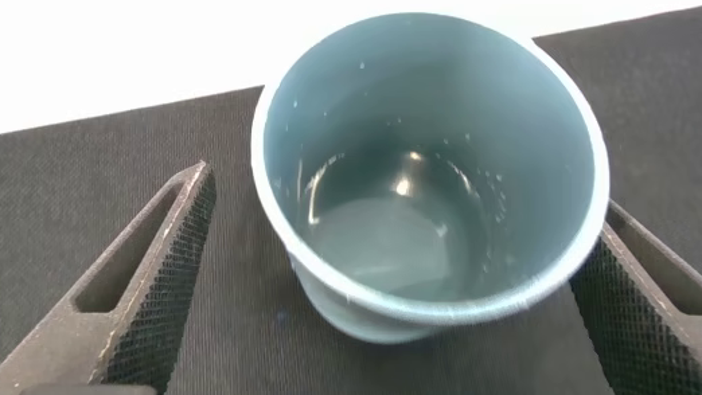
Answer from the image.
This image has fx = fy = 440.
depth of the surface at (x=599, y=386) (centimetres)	16.1
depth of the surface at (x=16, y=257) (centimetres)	17.3
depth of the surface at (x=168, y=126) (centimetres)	19.8
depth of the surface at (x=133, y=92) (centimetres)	20.2
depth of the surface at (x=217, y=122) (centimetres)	19.9
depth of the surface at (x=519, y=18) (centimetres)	22.7
